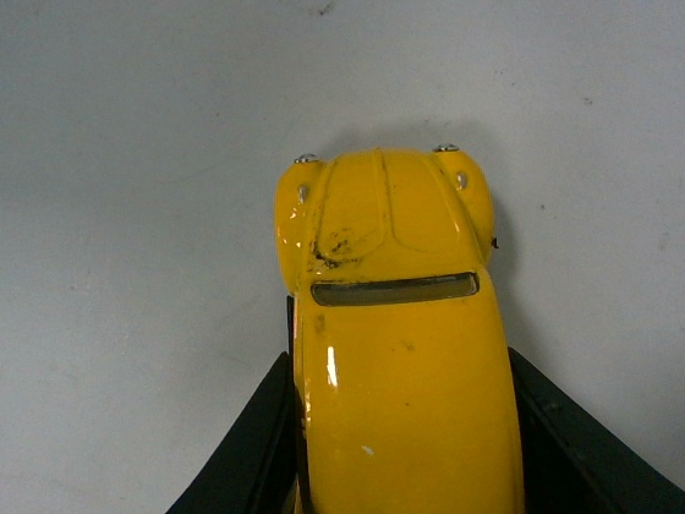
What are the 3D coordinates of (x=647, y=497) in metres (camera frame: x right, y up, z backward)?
(0.039, -0.031, -0.062)

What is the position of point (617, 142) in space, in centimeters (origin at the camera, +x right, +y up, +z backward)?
(7.5, 3.1, -13.2)

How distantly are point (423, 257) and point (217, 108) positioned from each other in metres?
0.072

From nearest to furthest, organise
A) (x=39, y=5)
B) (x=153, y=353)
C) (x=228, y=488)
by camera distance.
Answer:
(x=228, y=488), (x=153, y=353), (x=39, y=5)

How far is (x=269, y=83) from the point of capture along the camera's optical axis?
130 millimetres

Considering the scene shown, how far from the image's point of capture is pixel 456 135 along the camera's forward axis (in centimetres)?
13.0

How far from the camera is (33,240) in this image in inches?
4.67

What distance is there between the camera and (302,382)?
8.0 cm

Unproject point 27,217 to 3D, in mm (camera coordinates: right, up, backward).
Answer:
(-79, 10, -120)

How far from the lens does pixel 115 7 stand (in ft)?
0.439

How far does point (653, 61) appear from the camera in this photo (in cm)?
13.8

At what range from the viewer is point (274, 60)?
0.132 metres

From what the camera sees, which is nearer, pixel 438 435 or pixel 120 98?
pixel 438 435

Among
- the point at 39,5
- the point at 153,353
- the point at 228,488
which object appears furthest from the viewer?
the point at 39,5

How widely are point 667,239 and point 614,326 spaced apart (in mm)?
28

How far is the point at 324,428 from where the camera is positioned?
7.6 centimetres

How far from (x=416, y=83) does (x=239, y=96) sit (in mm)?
48

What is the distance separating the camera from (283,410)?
0.076 metres

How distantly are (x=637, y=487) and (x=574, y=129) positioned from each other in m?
0.098

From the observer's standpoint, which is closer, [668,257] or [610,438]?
[610,438]

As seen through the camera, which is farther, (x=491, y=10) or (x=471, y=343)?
(x=491, y=10)

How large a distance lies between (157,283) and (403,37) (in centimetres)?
9.3

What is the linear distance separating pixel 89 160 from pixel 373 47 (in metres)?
0.081
